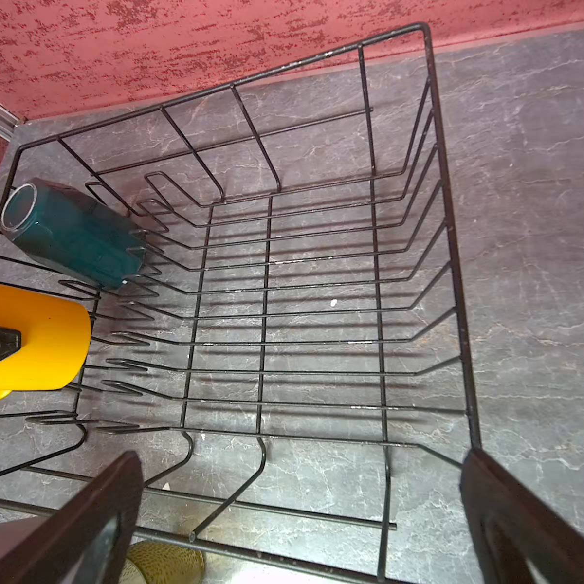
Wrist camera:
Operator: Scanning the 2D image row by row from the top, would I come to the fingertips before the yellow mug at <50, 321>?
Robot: No.
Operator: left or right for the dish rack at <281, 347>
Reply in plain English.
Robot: In the photo, the dish rack at <281, 347> is found to the left of the gripper.
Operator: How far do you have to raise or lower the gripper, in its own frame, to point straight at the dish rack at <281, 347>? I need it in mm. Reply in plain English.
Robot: The up/down move of the end effector in its own frame that lines it up with the dish rack at <281, 347> is 113 millimeters down.
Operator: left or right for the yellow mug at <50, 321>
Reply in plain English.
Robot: In the photo, the yellow mug at <50, 321> is found to the left of the gripper.
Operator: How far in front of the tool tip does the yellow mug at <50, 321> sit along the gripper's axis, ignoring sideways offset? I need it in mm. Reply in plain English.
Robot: Looking down the gripper's axis, the fingertips are behind the yellow mug at <50, 321> by 179 millimeters.
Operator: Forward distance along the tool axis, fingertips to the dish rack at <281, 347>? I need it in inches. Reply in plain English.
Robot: The approach depth from the fingertips to the dish rack at <281, 347> is about 8.2 inches.
